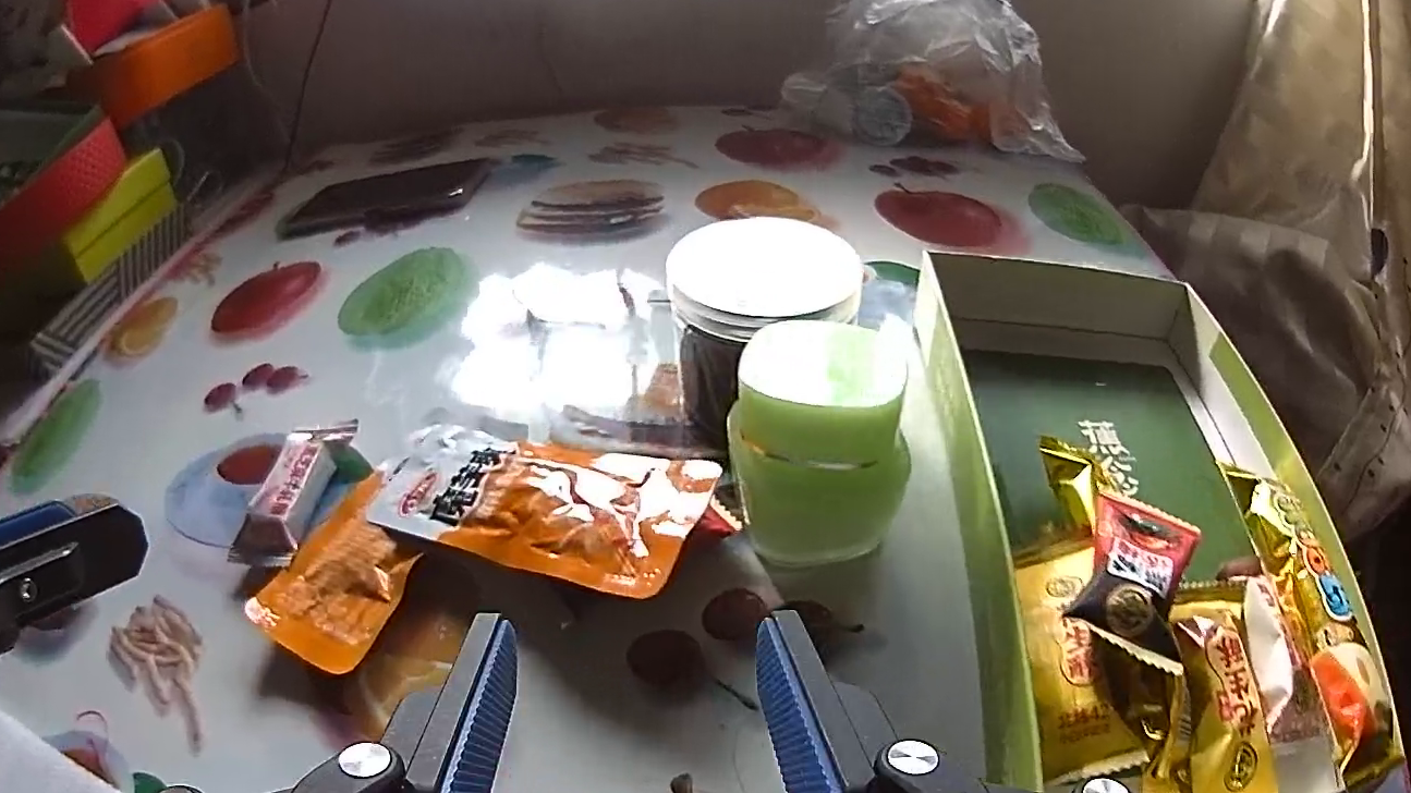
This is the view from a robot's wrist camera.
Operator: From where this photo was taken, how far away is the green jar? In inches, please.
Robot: 6.8in.
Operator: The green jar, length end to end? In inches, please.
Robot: 2.9in.
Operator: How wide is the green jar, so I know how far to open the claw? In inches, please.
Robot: 2.0in.
